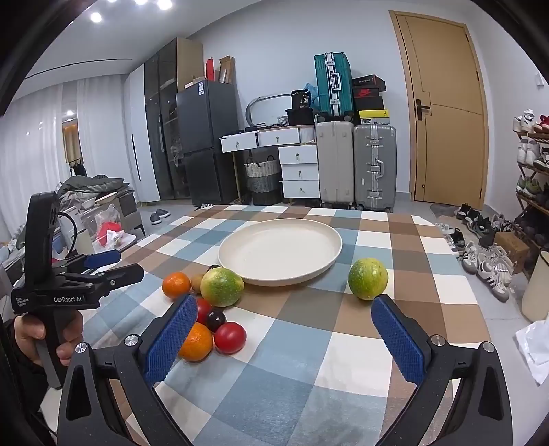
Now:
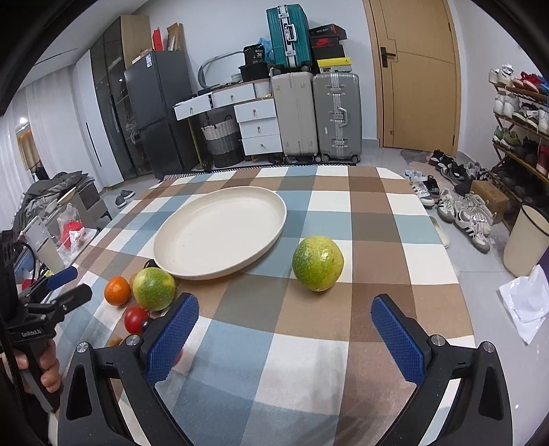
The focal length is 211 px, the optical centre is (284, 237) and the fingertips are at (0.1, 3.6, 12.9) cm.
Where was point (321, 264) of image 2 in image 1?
[372, 275]
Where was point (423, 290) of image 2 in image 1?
[450, 308]
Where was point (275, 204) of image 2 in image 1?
[330, 236]
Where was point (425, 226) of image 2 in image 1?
[452, 263]
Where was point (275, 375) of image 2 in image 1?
[333, 365]
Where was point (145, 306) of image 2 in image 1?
[211, 300]
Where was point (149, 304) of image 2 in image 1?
[217, 298]
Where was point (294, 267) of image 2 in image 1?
[349, 280]
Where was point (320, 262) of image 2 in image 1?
[371, 274]
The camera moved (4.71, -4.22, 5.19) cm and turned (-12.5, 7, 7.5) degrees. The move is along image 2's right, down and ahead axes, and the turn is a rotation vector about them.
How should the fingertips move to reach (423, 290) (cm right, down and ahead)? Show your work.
In image 1: (450, 308)
Lens distortion: too large to triangulate
Depth ≈ 19.6 cm
Right of the camera ≈ 15.8 cm
Down from the camera ≈ 6.0 cm
Offset = (right, down, depth) - fingertips = (15.8, 6.0, 19.6) - (0.1, 3.6, 12.9) = (15.7, 2.4, 6.7) cm
Would the fingertips close on that exact spot? no
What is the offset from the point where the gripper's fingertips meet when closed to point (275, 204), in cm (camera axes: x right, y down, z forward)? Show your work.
In image 1: (330, 236)
Lens distortion: small
With the camera's turn undone = (330, 236) rotated by (12.5, -7, -7.5) degrees = (301, 185)
Disparity in x = 301 - 275 = 26 px
Pixels from centre = 301 - 284 = 17 px
Depth = (focal length * move right - pixels from centre * move ahead) / disparity = (211 * 4.71 - 17 * 5.19) / 26 = (993.81 - 88.23) / 26 = 905.58 / 26 = 34.8 cm
Right of the camera = (x - centre x) * depth / focal length = (275 - 284) * 34.8 / 211 = -1.5 cm
Down from the camera = (y - centre y) * depth / focal length = (204 - 237) * 34.8 / 211 = -5.4 cm
Offset = (right, down, depth) - fingertips = (-1.5, -5.4, 34.8) - (0.1, 3.6, 12.9) = (-1.6, -9.0, 21.9) cm
Would the fingertips close on that exact spot? no
